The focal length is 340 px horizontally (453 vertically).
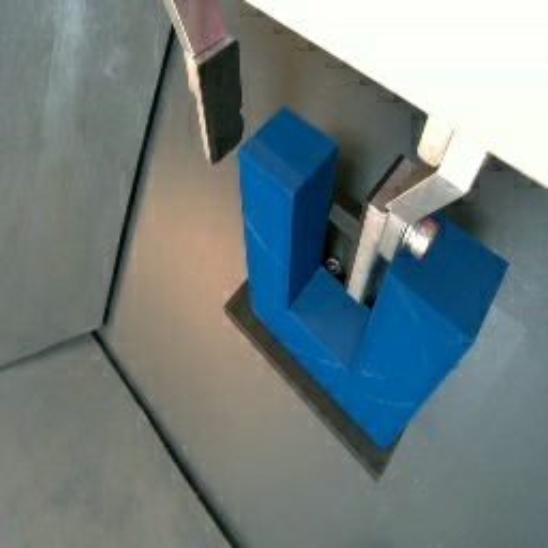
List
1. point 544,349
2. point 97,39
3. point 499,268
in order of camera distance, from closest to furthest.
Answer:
point 499,268
point 544,349
point 97,39

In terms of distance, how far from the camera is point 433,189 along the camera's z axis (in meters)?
0.091

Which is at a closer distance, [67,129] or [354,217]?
[354,217]

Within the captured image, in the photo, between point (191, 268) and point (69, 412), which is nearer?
point (191, 268)

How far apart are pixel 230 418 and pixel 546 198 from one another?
0.235 m

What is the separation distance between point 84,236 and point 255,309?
20.2 cm

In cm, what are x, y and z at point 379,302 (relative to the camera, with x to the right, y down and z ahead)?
(4.2, 0.8, 12.6)

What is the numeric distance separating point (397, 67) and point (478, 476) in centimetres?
18.7

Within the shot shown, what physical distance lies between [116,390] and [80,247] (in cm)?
11.3

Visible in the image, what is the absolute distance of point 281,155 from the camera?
0.141 m

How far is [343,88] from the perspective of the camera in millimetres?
206

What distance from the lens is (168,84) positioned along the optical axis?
282 mm

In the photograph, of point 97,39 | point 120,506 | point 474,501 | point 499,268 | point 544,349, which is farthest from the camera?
point 120,506

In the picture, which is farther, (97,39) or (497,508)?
(97,39)

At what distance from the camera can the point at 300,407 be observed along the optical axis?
0.241 m

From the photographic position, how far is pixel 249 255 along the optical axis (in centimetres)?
18.3

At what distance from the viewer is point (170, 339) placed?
1.010 feet

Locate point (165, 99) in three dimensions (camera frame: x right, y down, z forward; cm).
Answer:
(-8.8, -11.2, 28.6)

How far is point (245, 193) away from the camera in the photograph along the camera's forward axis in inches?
6.11

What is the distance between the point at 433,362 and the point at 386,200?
0.049 meters

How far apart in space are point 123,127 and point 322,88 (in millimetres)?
177

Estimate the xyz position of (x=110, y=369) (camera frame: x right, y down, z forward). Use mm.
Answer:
(-165, 75, 348)

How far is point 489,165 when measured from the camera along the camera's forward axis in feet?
0.561
